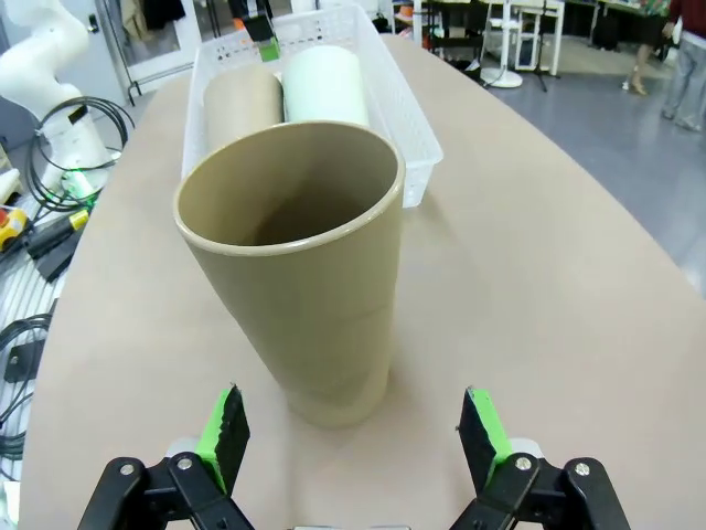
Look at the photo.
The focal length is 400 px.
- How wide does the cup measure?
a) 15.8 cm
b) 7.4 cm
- b
